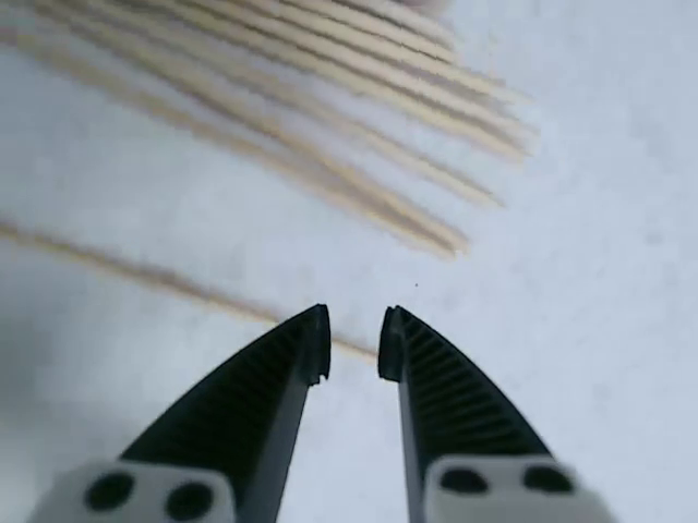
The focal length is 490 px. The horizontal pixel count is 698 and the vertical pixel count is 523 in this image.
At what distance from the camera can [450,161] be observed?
198 mm

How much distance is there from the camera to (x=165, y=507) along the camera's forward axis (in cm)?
7.0

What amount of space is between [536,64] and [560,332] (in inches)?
4.49

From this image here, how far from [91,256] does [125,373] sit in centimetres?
4.7

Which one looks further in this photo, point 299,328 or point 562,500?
point 299,328

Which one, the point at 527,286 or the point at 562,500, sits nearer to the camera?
the point at 562,500

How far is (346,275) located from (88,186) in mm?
100

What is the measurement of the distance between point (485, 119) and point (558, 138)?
0.107 feet

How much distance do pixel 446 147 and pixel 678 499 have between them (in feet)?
0.715

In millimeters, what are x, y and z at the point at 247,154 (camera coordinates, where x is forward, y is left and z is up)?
(185, 42, 40)

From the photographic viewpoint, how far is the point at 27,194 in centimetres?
17.5

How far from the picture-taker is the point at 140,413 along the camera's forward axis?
0.645ft

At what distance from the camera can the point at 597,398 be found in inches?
9.04

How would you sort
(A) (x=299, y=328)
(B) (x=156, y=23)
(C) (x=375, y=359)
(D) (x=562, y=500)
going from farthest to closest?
(C) (x=375, y=359) > (B) (x=156, y=23) > (A) (x=299, y=328) > (D) (x=562, y=500)

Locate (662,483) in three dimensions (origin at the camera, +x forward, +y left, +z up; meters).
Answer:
(0.246, -0.152, -0.111)

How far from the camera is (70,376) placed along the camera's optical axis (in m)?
0.189

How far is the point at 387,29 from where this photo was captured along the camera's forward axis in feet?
0.605

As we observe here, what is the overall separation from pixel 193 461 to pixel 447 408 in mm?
47

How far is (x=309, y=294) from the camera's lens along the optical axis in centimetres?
19.8

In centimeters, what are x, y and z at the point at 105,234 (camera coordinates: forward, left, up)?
(18.2, 9.3, 1.0)

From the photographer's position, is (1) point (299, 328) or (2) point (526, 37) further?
(2) point (526, 37)

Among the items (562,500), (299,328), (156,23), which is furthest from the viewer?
(156,23)

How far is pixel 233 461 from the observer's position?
0.272 feet
